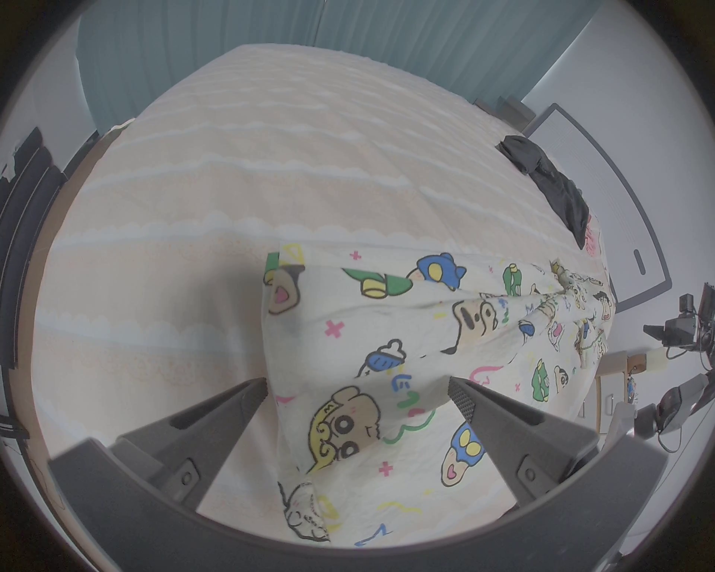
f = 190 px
please estimate depth for the surface at (196, 250)
Options: 21.9 cm | 96.3 cm | 10.4 cm | 45.9 cm
Answer: 10.4 cm
Which is closer to the camera if you compare the surface at (422, 212) and the surface at (518, 217)?
Options: the surface at (518, 217) | the surface at (422, 212)
Answer: the surface at (422, 212)
Which one is deeper in the image, the surface at (500, 386) or the surface at (423, 142)?
Options: the surface at (500, 386) | the surface at (423, 142)
Answer: the surface at (423, 142)
In terms of distance to the camera, which is greater: the surface at (182, 308) or the surface at (229, 251)?
Options: the surface at (182, 308) | the surface at (229, 251)
Answer: the surface at (229, 251)
Using depth, how far is the surface at (229, 251) from the surface at (196, 250)?
Options: 4.4 cm | 2.4 cm
Answer: 2.4 cm
what's the real distance the surface at (422, 212) to the surface at (182, 308)
Options: 20.8 cm | 33.0 cm
Answer: 20.8 cm
